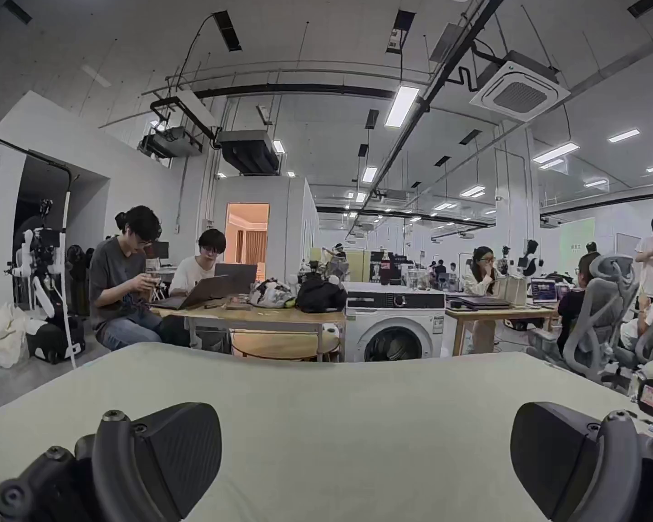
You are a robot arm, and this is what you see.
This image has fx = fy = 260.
Quick sanity check: the point at (224, 296) more than 2 feet out from the camera? Return a boolean. -> True
Which has the larger depth value, the point at (274, 417) or the point at (369, 144)? -> Between the point at (369, 144) and the point at (274, 417), the one that lies farther from the camera is the point at (369, 144).
what is the distance from camera to the point at (491, 334) minus the distance to the point at (324, 418) -> In this image, the point at (491, 334) is behind the point at (324, 418) by roughly 4.2 feet.
How far would I have to move to get from the point at (395, 472) to the point at (254, 196) in a straight line? -> The direct distance between the point at (395, 472) and the point at (254, 196) works out to 21.5 feet.
